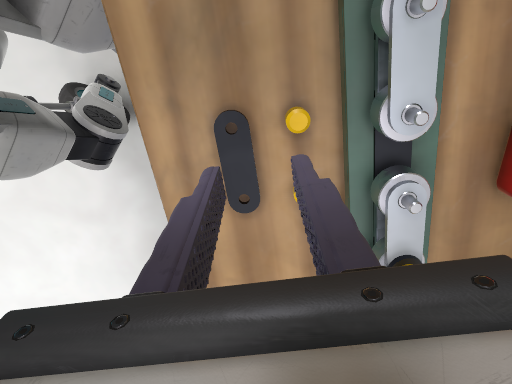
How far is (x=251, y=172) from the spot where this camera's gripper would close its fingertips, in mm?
59

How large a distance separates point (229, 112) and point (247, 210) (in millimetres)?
88

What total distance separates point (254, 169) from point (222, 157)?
1.13 inches

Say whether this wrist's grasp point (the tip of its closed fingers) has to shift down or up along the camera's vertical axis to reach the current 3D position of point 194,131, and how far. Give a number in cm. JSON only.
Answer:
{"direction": "up", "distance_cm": 4.0}

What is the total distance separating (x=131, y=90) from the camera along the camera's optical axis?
244 mm

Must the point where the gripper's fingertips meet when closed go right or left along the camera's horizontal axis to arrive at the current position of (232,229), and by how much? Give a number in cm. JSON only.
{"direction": "left", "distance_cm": 2.3}

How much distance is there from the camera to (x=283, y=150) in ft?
0.864

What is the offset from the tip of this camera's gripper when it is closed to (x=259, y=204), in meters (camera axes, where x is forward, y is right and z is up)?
(0.076, 0.002, -0.021)

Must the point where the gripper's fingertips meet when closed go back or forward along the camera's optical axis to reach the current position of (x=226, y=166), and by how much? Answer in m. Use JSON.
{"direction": "forward", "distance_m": 0.056}

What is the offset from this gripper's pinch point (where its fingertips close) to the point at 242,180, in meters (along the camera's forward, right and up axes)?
(0.061, -0.013, 0.000)

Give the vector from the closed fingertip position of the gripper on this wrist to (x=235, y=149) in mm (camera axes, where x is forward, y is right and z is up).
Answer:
(50, -18, 25)

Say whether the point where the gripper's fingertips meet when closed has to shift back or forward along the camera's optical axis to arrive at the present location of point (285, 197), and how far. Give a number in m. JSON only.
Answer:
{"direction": "forward", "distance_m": 0.073}

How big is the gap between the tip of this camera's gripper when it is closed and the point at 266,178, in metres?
0.066

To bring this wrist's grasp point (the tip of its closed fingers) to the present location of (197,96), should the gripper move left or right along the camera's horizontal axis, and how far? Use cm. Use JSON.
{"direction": "left", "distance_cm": 4.7}

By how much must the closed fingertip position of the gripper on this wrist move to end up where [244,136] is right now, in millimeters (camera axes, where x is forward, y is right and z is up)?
(45, -10, 35)

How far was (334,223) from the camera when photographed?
11.8 cm

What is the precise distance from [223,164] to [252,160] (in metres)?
0.025

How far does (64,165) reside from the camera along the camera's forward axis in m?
1.195

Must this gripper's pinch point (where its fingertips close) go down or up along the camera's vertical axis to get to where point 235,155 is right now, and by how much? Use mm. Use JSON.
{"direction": "up", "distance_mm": 21}

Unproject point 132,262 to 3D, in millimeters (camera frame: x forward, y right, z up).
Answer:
(1379, -546, -312)
